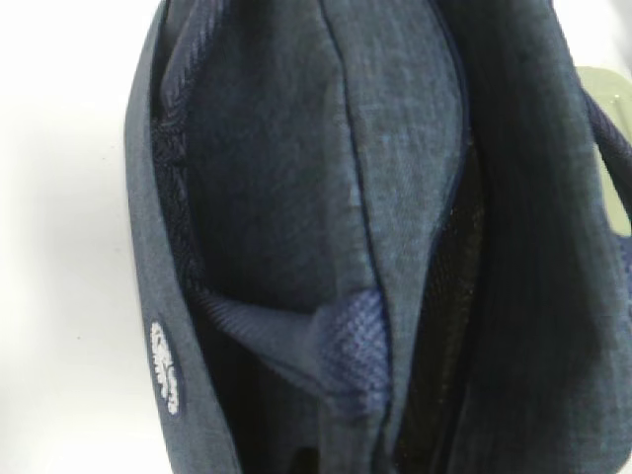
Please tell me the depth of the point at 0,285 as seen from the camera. 24.6 centimetres
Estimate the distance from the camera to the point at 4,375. 24.0 centimetres
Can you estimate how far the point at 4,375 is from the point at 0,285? 4.4 centimetres
